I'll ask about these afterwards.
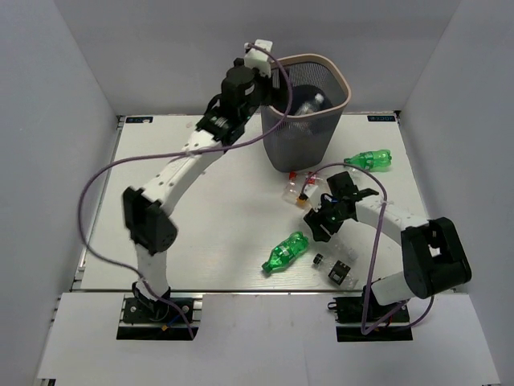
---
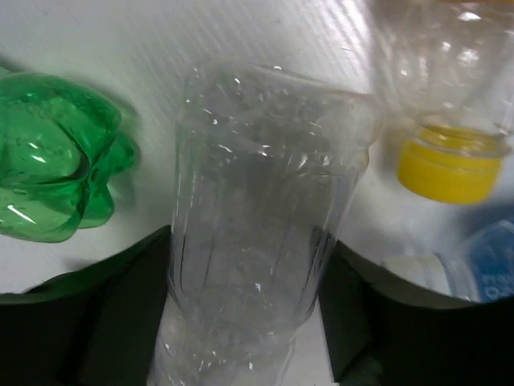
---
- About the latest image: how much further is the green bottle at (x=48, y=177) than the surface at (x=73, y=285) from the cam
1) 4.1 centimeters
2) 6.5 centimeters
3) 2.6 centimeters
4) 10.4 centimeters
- 3
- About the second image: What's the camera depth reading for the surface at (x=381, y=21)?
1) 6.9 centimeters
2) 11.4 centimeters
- 2
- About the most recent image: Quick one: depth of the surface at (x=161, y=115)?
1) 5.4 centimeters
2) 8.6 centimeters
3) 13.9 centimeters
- 3
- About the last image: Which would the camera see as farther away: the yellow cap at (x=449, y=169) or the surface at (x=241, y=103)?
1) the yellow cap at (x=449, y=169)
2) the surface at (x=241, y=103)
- 2
